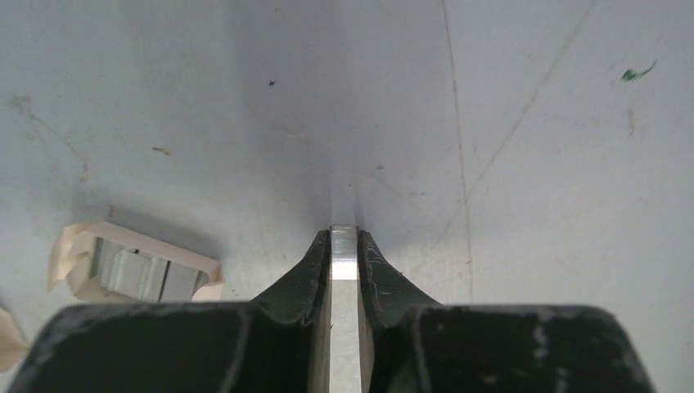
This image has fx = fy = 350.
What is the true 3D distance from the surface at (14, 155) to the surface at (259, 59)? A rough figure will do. The segment joining the surface at (14, 155) and the surface at (259, 59) has a length of 111 mm.
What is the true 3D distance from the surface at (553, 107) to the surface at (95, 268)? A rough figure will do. The segment joining the surface at (553, 107) and the surface at (95, 268) has a length of 204 mm.
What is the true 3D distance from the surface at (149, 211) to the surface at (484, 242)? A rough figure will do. The segment joining the surface at (149, 211) and the surface at (484, 242) has a length of 146 mm.
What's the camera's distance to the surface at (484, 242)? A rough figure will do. The surface at (484, 242) is at a depth of 153 mm.
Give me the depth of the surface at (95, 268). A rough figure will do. The surface at (95, 268) is at a depth of 155 mm.
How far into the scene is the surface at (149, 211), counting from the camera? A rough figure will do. The surface at (149, 211) has a depth from the camera of 151 mm.
